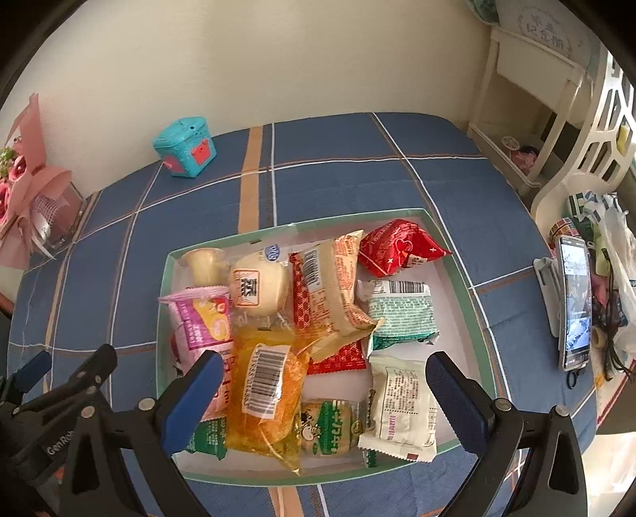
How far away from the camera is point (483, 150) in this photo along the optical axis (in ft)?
1.294

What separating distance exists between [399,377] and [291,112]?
0.469 meters

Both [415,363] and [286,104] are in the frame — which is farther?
[286,104]

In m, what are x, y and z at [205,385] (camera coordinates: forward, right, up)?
(0.082, -0.045, -0.042)

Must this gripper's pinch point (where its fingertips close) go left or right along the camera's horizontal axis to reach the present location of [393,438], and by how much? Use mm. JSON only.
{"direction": "right", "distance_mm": 50}

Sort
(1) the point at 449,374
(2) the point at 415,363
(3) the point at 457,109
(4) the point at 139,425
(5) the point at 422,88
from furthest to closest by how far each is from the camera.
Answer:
(3) the point at 457,109
(5) the point at 422,88
(2) the point at 415,363
(1) the point at 449,374
(4) the point at 139,425

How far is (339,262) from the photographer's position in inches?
7.27

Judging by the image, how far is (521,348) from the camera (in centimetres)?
19.7

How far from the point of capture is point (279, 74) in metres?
0.317

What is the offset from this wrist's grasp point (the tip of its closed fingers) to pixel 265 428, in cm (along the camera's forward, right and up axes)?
(0.3, -3.7, -5.8)

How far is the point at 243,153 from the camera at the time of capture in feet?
1.170

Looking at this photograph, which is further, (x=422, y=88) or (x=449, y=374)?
(x=422, y=88)

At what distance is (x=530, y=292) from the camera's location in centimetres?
22.5

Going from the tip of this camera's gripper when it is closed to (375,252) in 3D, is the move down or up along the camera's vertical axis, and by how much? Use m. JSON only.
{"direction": "up", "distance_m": 0.061}

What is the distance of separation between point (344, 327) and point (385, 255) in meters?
0.071

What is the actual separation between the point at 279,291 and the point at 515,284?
0.898 ft

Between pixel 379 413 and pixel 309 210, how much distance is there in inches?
9.00

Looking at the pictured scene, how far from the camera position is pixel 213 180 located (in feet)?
1.077

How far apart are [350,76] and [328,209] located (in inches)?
11.83

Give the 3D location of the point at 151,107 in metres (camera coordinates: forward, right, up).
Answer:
(0.292, -0.323, 0.326)

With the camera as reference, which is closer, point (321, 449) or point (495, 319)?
point (321, 449)

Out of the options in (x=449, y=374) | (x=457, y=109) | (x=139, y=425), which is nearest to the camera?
(x=139, y=425)

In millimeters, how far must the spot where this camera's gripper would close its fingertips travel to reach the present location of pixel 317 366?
78

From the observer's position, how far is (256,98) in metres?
0.351

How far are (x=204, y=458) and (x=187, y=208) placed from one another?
0.313 metres

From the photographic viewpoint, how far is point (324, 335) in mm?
178

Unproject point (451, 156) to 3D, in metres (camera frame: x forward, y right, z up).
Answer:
(0.340, 0.223, 0.211)
